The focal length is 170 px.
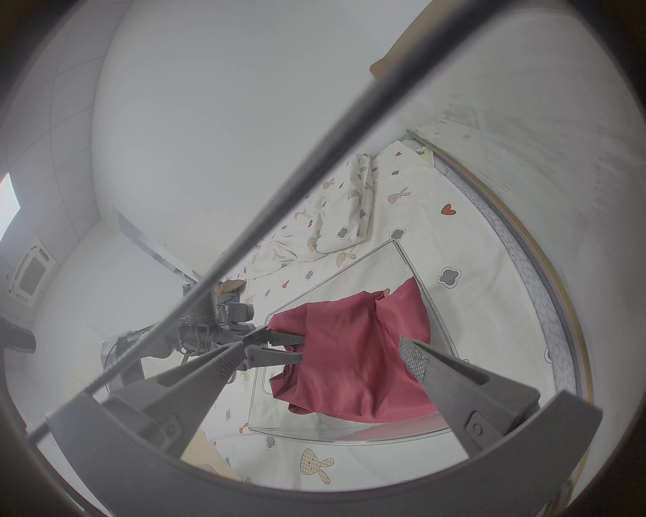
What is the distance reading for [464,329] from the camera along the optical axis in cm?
21.8

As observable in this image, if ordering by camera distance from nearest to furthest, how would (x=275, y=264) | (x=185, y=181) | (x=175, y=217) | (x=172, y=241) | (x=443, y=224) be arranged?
1. (x=443, y=224)
2. (x=275, y=264)
3. (x=185, y=181)
4. (x=175, y=217)
5. (x=172, y=241)

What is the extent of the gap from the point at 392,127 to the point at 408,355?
109.5 cm

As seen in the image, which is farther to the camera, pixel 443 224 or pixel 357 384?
pixel 443 224

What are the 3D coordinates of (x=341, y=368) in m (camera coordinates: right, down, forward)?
(0.029, 0.167, 0.242)

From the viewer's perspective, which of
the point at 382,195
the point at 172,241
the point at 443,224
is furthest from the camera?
the point at 172,241

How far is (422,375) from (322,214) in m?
0.749

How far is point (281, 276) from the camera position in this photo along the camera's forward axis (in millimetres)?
786

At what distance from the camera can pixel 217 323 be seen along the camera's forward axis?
0.826ft

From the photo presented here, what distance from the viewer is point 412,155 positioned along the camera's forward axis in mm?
627

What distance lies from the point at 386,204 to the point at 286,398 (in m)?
0.593

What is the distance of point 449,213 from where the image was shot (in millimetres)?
360

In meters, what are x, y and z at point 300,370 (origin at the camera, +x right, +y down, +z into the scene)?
(-0.036, 0.186, 0.265)

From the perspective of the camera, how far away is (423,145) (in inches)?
24.32

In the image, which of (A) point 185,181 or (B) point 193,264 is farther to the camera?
(B) point 193,264

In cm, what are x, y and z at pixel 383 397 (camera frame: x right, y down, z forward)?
(9.3, 21.0, 21.8)

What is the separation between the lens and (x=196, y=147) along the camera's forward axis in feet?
3.072

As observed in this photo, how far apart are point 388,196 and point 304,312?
0.496 m

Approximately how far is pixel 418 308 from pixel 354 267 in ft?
0.872

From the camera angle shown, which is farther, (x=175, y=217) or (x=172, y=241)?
(x=172, y=241)

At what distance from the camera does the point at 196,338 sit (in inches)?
9.33

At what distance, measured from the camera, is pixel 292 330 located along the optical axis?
310 millimetres

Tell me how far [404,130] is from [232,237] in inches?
63.04
